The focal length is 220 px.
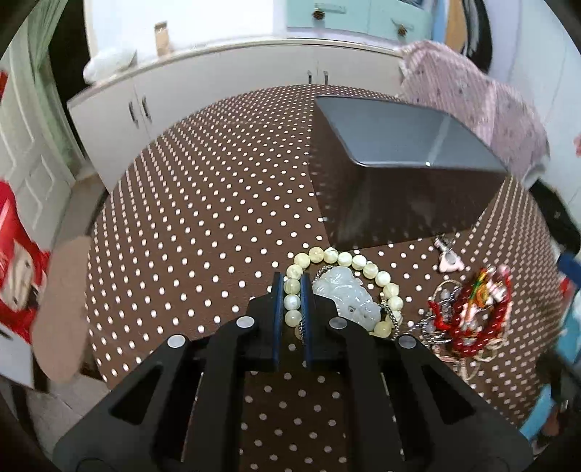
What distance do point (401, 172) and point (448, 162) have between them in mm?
39

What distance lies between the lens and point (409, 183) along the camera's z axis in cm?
10.1

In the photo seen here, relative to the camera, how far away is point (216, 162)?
0.204 meters

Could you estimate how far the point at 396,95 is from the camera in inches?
33.31

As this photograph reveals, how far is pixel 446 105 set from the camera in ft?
2.126

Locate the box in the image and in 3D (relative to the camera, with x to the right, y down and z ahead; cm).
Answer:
[399, 145], at (6.0, -4.3, 10.9)

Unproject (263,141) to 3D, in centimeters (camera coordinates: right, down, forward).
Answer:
(-3.0, -8.8, 22.7)

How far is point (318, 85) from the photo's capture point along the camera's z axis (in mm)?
362

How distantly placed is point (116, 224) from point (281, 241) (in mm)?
149

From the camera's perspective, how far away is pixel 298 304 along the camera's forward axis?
0.115 m

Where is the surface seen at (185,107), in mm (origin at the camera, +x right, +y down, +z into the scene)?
(-425, -469, 739)

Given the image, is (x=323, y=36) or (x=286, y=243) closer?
(x=286, y=243)

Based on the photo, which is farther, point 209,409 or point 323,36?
point 323,36

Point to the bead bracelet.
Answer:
[382,278]

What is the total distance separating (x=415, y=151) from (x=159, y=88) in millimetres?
928

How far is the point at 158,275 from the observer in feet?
0.424

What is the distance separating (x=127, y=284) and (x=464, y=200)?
0.240 metres

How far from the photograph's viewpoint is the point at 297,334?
0.360 feet

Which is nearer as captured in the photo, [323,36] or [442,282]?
[442,282]
